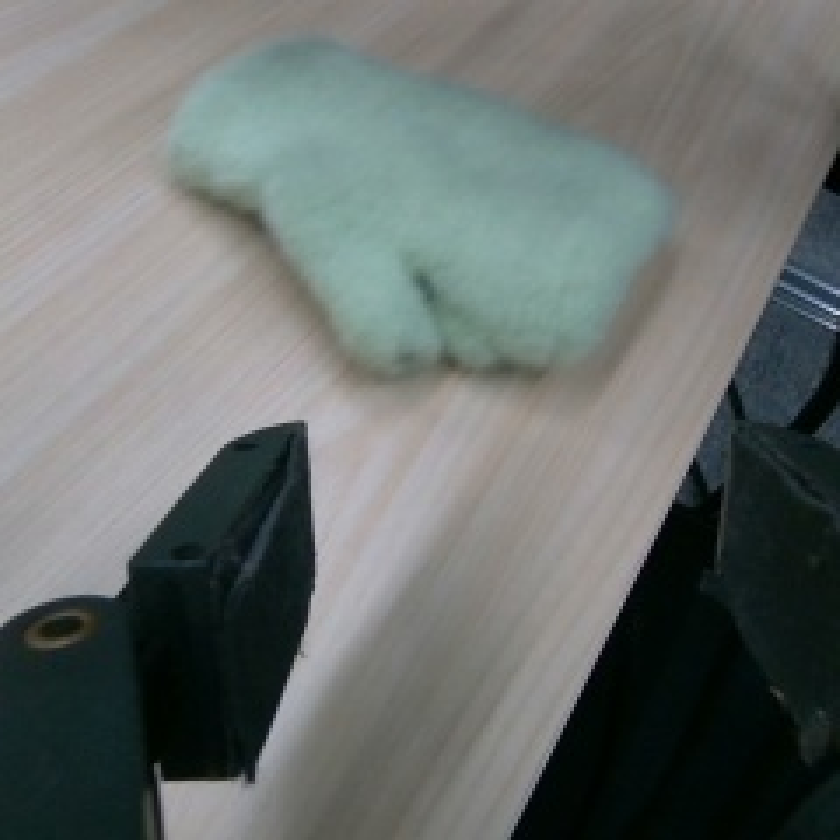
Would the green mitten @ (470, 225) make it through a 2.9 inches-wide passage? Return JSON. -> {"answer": false}
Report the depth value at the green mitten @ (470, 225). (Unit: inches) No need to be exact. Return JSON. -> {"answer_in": 7}
